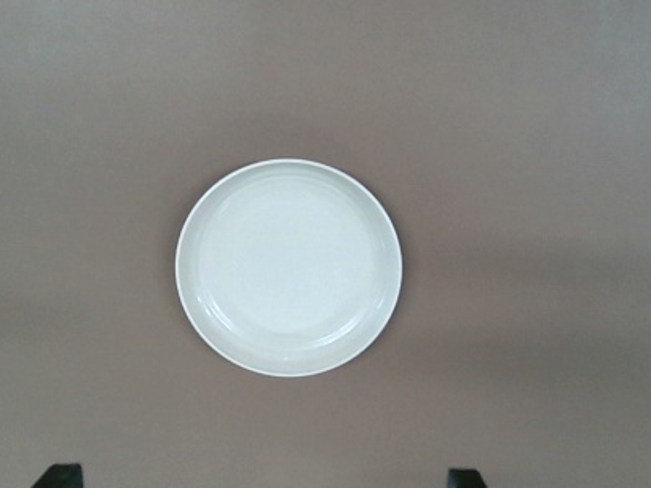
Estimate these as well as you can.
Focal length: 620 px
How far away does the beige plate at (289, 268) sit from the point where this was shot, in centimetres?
I'd estimate 56.2 centimetres.
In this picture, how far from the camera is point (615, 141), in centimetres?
I'd say 54.3 centimetres.
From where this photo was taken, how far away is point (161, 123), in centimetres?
53.7 centimetres from the camera.
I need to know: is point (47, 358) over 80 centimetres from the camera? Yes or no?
No
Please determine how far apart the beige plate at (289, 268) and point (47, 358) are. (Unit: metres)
Straight line: 0.253 metres.
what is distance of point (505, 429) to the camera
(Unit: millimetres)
It's roughly 603 millimetres from the lens.
